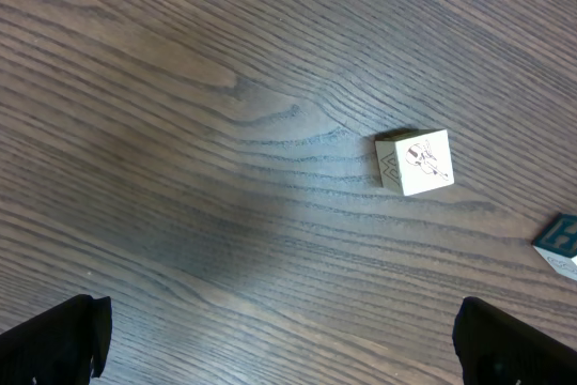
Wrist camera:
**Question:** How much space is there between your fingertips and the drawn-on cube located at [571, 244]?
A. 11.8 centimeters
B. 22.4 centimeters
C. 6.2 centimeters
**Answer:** B

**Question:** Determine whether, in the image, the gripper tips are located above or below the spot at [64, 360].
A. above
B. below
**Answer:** A

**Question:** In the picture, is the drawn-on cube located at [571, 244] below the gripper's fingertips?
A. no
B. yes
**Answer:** A

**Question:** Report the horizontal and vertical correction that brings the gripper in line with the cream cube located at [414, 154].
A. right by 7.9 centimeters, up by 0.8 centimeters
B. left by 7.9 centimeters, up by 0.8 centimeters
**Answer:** A

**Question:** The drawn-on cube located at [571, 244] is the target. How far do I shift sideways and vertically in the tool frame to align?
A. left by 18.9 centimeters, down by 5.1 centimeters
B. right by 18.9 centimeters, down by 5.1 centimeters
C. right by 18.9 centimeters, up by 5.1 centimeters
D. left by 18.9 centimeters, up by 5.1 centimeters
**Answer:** B

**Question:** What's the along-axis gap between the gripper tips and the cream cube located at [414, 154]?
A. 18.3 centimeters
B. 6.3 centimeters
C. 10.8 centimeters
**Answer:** C

